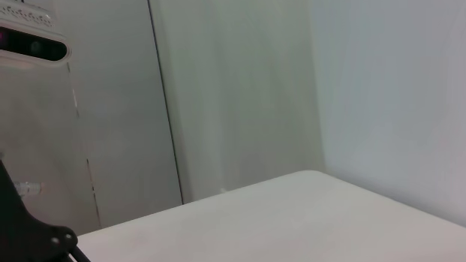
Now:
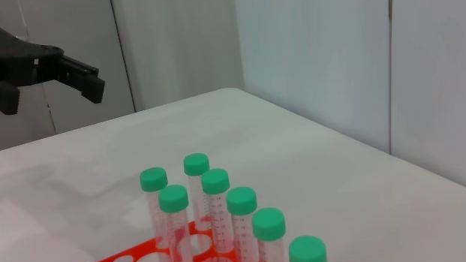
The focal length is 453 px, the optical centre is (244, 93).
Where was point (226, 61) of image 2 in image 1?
[294, 141]
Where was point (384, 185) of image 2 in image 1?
out of view
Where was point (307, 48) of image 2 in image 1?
[416, 122]
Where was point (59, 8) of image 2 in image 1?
[111, 90]
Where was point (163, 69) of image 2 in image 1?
[217, 152]
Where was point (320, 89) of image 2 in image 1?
[439, 174]
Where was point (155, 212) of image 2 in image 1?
out of view
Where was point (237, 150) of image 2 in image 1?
[337, 257]
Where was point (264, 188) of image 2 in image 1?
out of view
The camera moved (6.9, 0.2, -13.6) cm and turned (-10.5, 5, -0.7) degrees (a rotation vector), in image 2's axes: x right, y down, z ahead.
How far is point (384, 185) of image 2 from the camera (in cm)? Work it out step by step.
In image 1: out of view, so can't triangulate
Depth by eye ≈ 56.9 cm
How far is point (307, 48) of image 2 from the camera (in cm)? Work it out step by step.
In image 1: (416, 122)
Lens distortion: small
Without the rotation = (416, 122) rotated by (10.5, -5, 0.7) degrees = (373, 41)
Shift in x = 373 - 307 = 66 px
Pixels from centre = 373 - 244 = 129 px
Depth = (focal length * move right - pixels from centre * move ahead) / shift = (453 * 6.9 - 129 * (-13.6)) / 66 = (3125.7 - (-1754.4)) / 66 = 4880.1 / 66 = 73.9 cm
